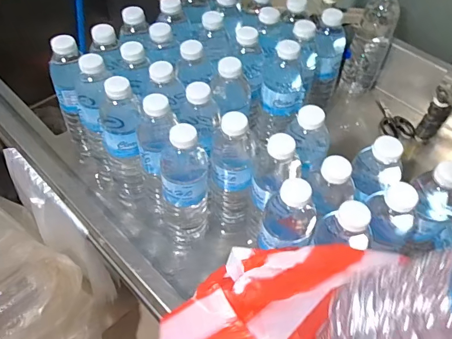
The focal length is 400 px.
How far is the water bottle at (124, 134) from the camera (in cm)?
56.6
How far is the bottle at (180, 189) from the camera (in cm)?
52.3
